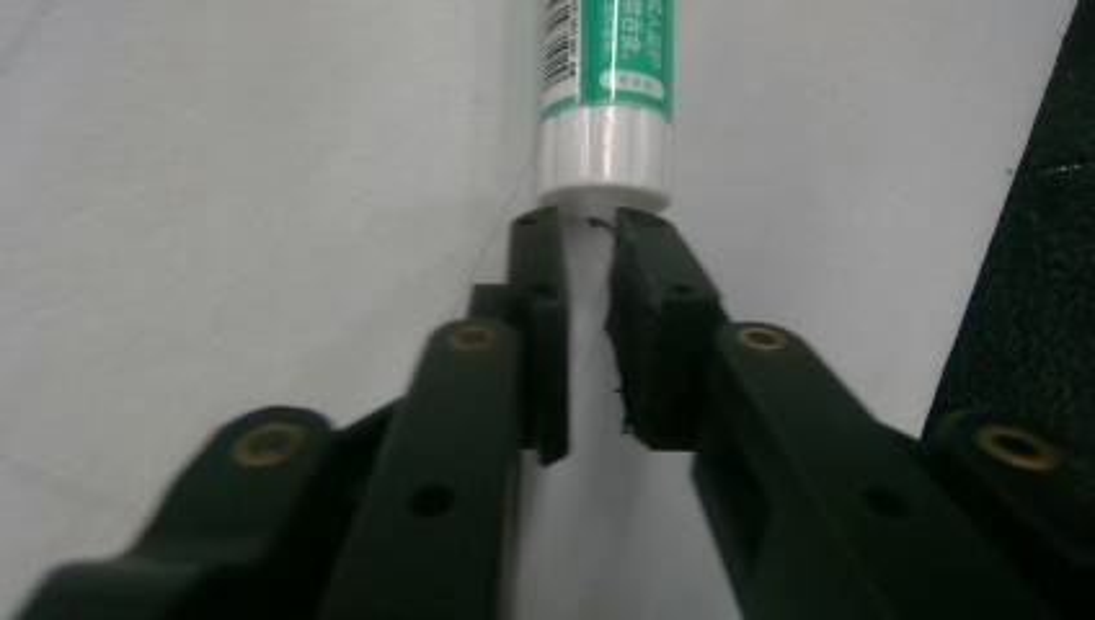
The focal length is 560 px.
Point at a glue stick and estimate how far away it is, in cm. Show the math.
Position in the image: (605, 104)
Edge pixels: (543, 105), (670, 105)
Apparent size = 670 − 543 = 127 px
Actual size ≈ 2.2 cm
Distance from the camera = focal length × actual size / apparent size = 560 × 2.2 / 127 = 9.7 cm
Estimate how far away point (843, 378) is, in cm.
12.6
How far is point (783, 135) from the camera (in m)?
0.128
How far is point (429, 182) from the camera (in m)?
0.113
